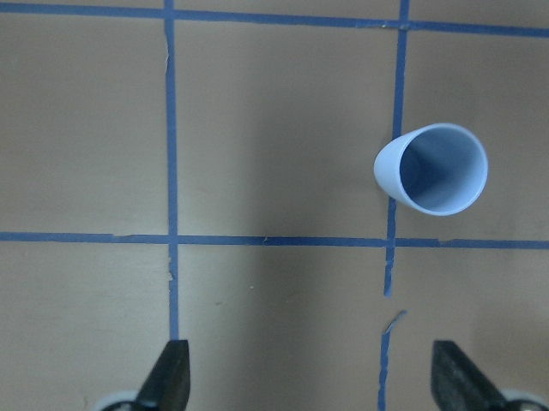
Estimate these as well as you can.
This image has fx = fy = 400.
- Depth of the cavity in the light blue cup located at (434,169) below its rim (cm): 8.5
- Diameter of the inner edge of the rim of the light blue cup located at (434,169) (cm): 8.1
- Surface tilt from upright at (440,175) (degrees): 17
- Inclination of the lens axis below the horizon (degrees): 82
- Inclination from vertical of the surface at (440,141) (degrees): 13
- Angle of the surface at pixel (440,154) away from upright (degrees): 16
